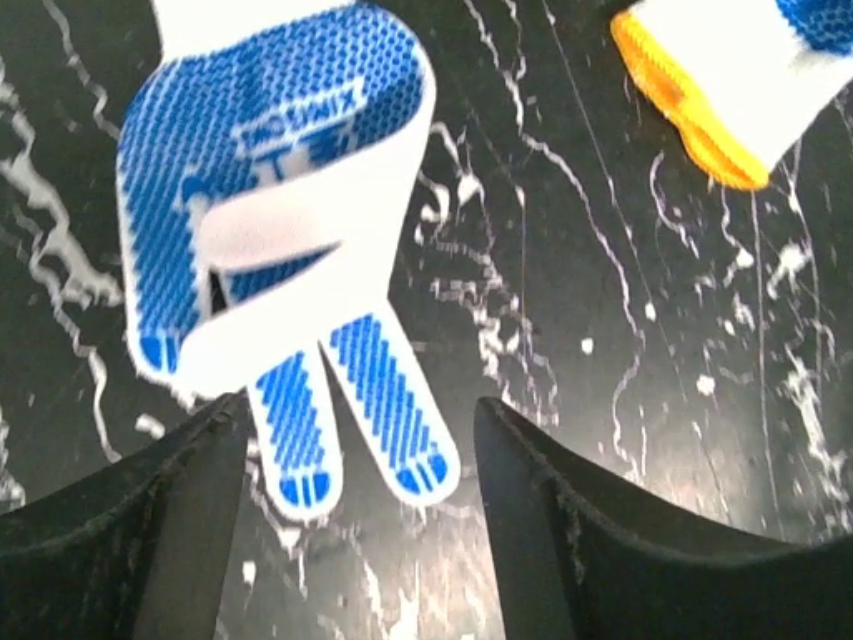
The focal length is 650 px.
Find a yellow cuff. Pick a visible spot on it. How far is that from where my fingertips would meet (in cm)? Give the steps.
Where the fingertips would meet: at (359, 410), depth ≈ 14.9 cm
Yellow cuff: at (654, 72), depth ≈ 22.4 cm
Ahead = object depth − fingertip depth = 22.4 − 14.9 = 7.5 cm
Right of the fingertips ≈ 10.2 cm
Down from the fingertips ≈ -10.7 cm
Distance = √(ahead² + right² + down²) = √(7.5² + 10.2² + (-10.7)²) = 16.6 cm
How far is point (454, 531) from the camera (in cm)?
25.2
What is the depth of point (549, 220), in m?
0.238
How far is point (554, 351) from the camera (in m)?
0.244
